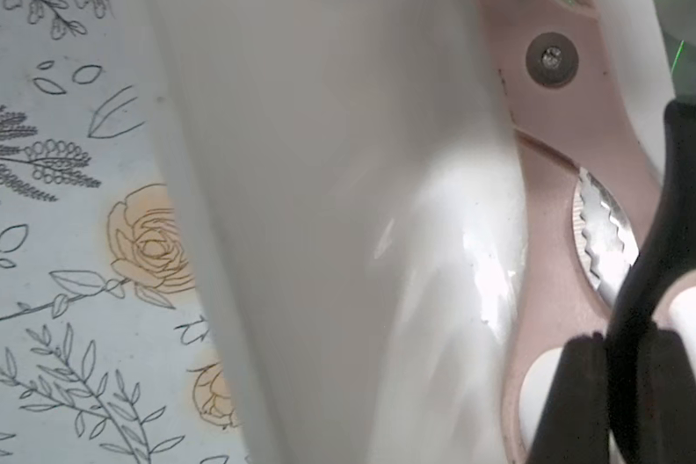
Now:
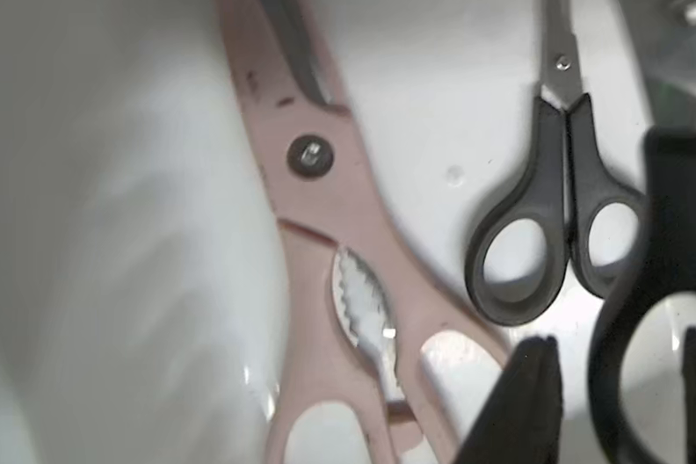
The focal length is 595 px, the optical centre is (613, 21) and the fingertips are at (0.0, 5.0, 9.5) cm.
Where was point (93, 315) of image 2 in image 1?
[334, 231]
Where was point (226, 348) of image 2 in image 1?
[464, 268]
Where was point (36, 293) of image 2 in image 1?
[272, 203]
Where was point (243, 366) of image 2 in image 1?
[481, 289]
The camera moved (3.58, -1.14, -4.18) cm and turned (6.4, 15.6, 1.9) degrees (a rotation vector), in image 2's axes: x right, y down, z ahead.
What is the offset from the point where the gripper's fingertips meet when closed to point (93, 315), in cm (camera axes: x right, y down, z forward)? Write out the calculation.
Match in image 1: (334, 231)
Lens distortion: small, but non-square pixels can throw off triangulation
Estimated depth ≈ 12.0 cm
Right of the camera ≈ -10.6 cm
Down from the camera ≈ 5.6 cm
From the fingertips = (right, down, depth) - fingertips = (-10.6, 5.6, 12.0) - (0.0, 5.0, 9.5) = (-10.6, 0.6, 2.5) cm
If I closed now, would that point be between the fingertips? no
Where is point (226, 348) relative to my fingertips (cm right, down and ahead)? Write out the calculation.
Match in image 1: (464, 268)
Lens distortion: small, but non-square pixels can throw off triangulation
Estimated depth ≈ 16.2 cm
Right of the camera ≈ -10.6 cm
Down from the camera ≈ 8.3 cm
From the fingertips = (right, down, depth) - fingertips = (-10.6, 8.3, 16.2) - (0.0, 5.0, 9.5) = (-10.6, 3.3, 6.7) cm
If I closed now, would that point be between the fingertips? no
